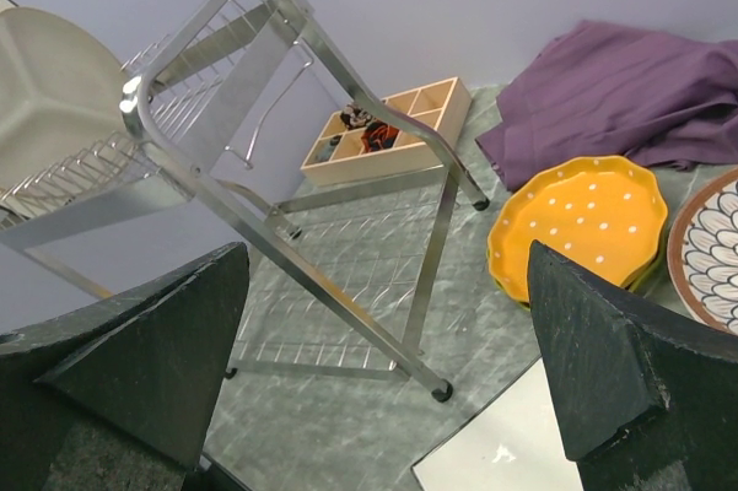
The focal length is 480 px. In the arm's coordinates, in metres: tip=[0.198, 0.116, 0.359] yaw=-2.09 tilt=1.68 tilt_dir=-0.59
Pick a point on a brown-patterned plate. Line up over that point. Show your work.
Brown-patterned plate: at (727, 242)
Going straight down, the gripper lands: below the image
Error right in the image ≈ 0.133 m
Error up in the image ≈ 0.193 m
Image right, in the arm's axes = (cos(yaw), sin(yaw)) = (cos(-2.09), sin(-2.09)) = (-0.496, -0.868)
Image up, in the arm's axes = (-sin(yaw), cos(yaw)) = (0.868, -0.496)
Move = error right × image right + error up × image up = 0.133 × (-0.496, -0.868) + 0.193 × (0.868, -0.496) = (0.102, -0.211) m
Goal = tip + move = (0.198, 0.116) + (0.102, -0.211) = (0.300, -0.095) m
Distance to move = √(0.102² + (-0.211)²) = 0.234 m
Lined up before the move (within 0.02 m)? 0.234 ≥ 0.02, so no
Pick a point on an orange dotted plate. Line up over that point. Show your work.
Orange dotted plate: at (596, 209)
Going straight down, the gripper lands: below the image
Error right in the image ≈ 0.040 m
Error up in the image ≈ 0.279 m
Image right, in the arm's axes = (cos(yaw), sin(yaw)) = (cos(-2.09), sin(-2.09)) = (-0.496, -0.868)
Image up, in the arm's axes = (-sin(yaw), cos(yaw)) = (0.868, -0.496)
Move = error right × image right + error up × image up = 0.040 × (-0.496, -0.868) + 0.279 × (0.868, -0.496) = (0.222, -0.173) m
Goal = tip + move = (0.198, 0.116) + (0.222, -0.173) = (0.420, -0.057) m
Distance to move = √(0.222² + (-0.173)²) = 0.281 m
Lined up before the move (within 0.02 m)? 0.281 ≥ 0.02, so no
